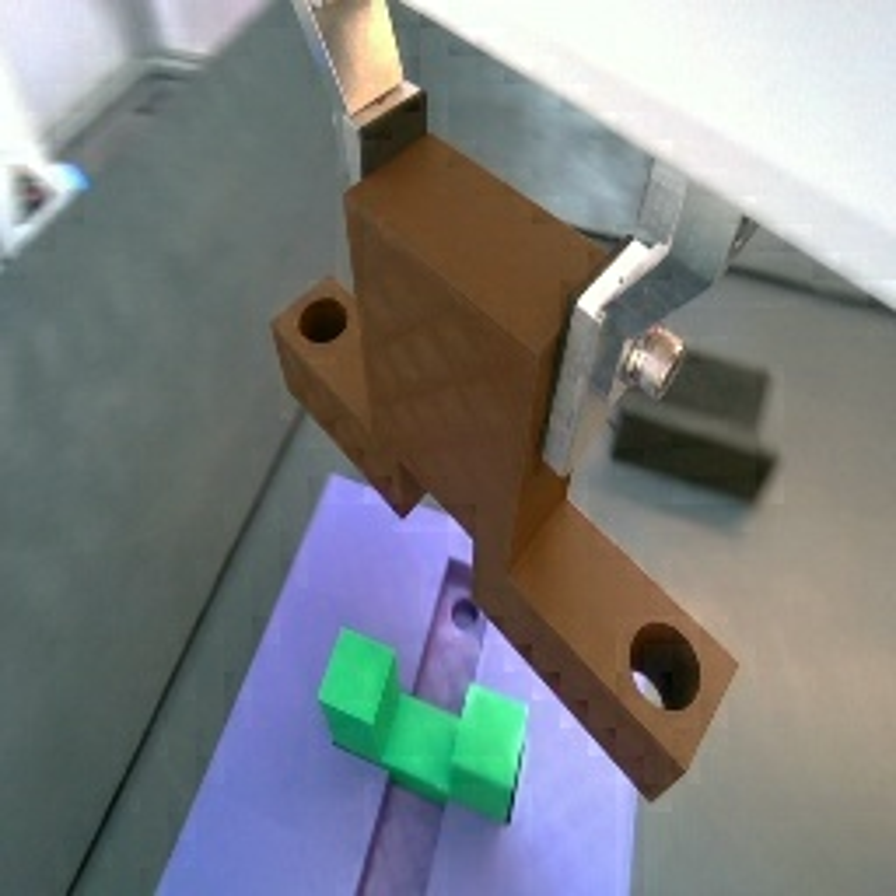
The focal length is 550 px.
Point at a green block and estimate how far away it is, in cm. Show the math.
Location: (491, 743)
Endpoints: (458, 747), (519, 760)
Apparent size = √((519 - 458)² + (760 - 747)²) = 62 px
Physical size ≈ 2.9 cm
Distance from the camera = focal length × physical size / apparent size = 550 × 2.9 / 62 = 25.7 cm
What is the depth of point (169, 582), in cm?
39.1
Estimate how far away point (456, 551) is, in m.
0.370
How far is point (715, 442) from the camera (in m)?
0.421
